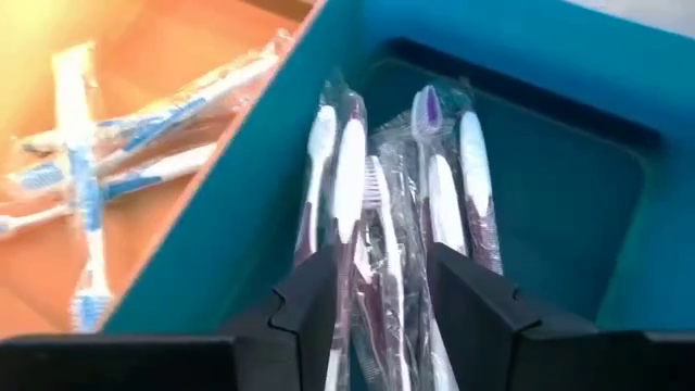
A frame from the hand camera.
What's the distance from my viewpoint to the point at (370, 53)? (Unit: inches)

8 inches.

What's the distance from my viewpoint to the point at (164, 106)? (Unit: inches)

8 inches.

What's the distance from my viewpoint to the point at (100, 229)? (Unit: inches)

7 inches.

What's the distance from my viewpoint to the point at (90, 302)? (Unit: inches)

7 inches.

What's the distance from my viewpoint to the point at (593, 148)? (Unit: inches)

7 inches.

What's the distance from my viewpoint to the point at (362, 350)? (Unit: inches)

6 inches.

